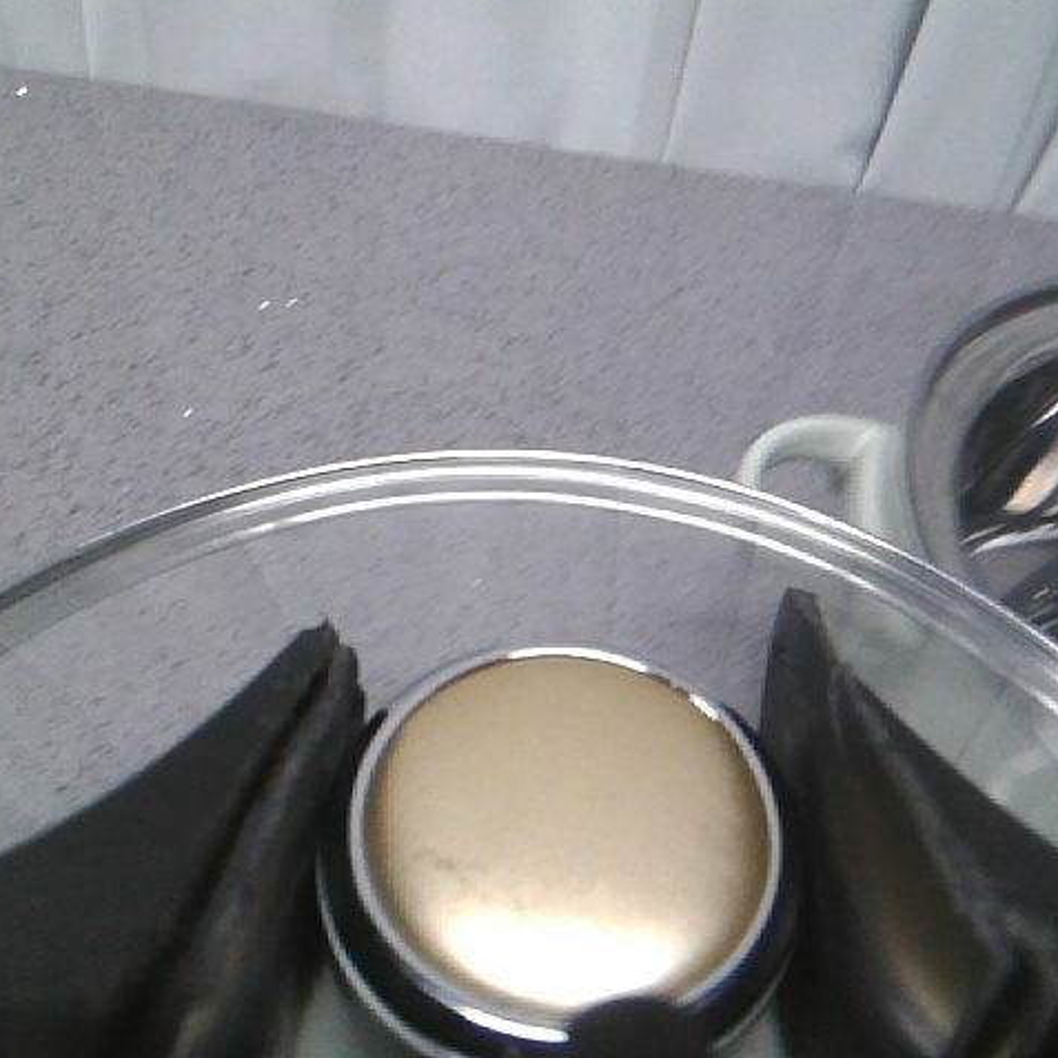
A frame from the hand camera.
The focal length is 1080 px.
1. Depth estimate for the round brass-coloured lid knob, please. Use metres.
approx. 0.096 metres
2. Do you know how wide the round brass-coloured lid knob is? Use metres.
approx. 0.037 metres
